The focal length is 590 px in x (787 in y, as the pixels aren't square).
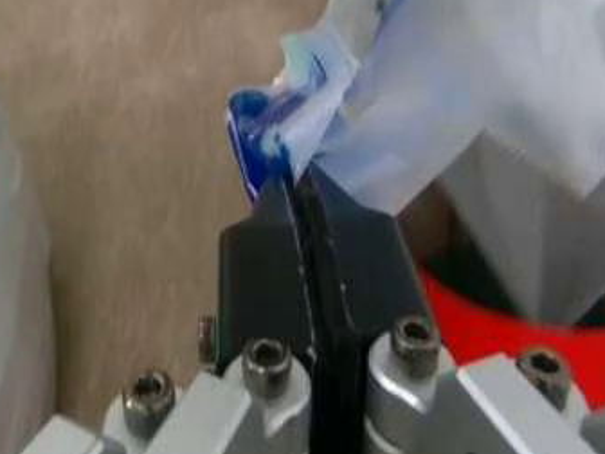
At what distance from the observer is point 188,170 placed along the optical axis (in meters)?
0.654

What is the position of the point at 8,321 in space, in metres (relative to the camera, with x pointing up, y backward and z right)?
(-0.046, -0.358, -0.190)

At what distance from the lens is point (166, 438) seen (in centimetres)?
7.2

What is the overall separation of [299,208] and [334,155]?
0.018 meters

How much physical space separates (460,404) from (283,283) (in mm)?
35

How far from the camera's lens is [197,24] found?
846 mm

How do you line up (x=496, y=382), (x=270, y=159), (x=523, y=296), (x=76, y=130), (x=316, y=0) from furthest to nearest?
(x=316, y=0)
(x=76, y=130)
(x=523, y=296)
(x=270, y=159)
(x=496, y=382)

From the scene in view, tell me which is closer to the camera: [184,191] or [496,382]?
[496,382]

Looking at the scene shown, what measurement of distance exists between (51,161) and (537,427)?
68.7 centimetres

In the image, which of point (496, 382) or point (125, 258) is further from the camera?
point (125, 258)

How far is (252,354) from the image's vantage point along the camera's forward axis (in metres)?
0.087

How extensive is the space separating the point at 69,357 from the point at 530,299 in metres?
0.385

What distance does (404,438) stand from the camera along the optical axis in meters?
0.090

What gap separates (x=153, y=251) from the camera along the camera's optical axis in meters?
0.582

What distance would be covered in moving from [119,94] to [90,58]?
0.098 m

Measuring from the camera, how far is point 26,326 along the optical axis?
38.3 cm

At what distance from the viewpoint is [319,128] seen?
0.140 meters

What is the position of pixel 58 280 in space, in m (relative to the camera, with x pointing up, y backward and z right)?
(-0.040, -0.562, -0.246)

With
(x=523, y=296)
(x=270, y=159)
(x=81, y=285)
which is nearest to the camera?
(x=270, y=159)

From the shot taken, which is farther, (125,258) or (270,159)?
(125,258)

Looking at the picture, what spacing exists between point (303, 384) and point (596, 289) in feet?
0.828

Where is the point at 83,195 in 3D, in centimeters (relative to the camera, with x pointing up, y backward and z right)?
(2.6, -63.4, -24.8)

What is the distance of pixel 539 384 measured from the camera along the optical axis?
0.089 m
